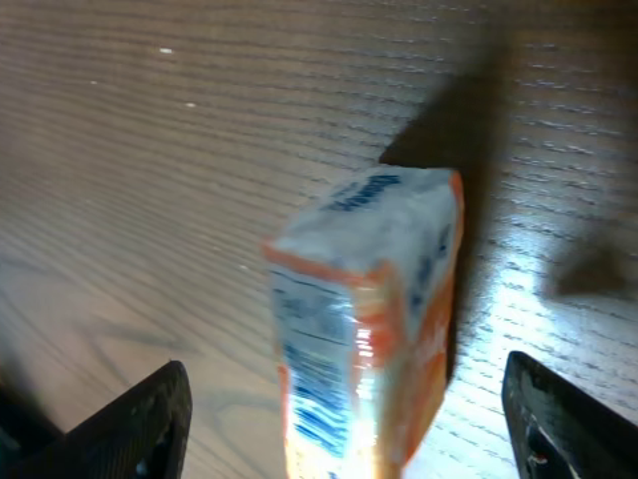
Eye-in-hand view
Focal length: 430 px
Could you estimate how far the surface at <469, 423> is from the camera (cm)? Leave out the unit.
13.1

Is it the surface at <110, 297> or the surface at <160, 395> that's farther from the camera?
surface at <110, 297>

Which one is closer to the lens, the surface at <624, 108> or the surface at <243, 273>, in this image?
surface at <624, 108>

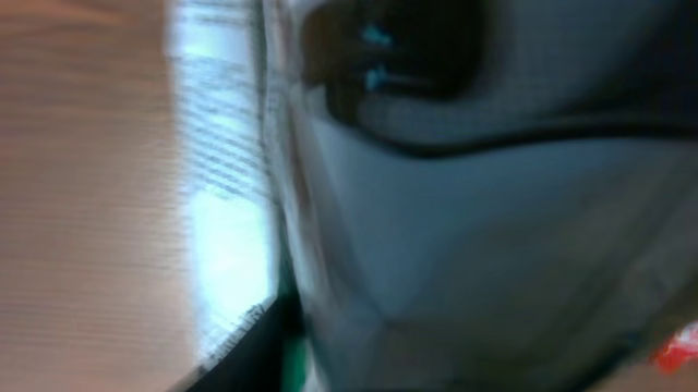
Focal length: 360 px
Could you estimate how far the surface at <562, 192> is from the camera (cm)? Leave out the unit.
14.7

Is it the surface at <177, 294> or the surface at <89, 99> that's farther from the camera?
surface at <177, 294>

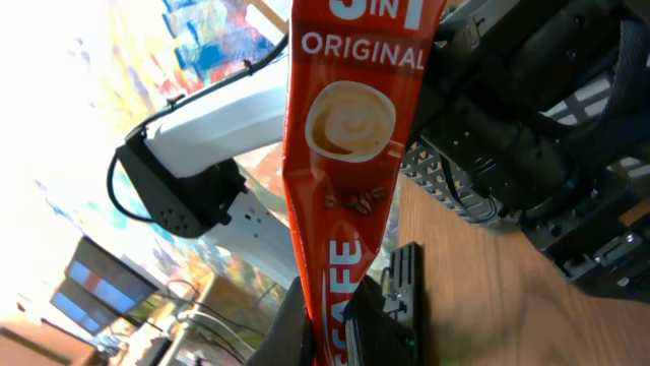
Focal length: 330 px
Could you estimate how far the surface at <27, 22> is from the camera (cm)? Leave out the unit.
98.9

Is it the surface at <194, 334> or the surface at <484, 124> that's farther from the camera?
surface at <194, 334>

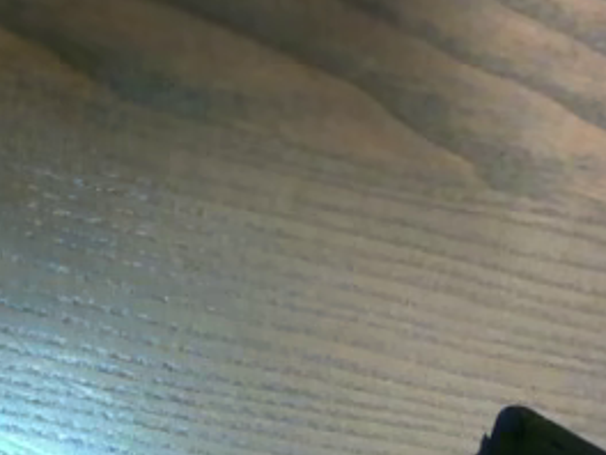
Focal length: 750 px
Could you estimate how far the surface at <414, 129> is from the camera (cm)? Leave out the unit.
16.9

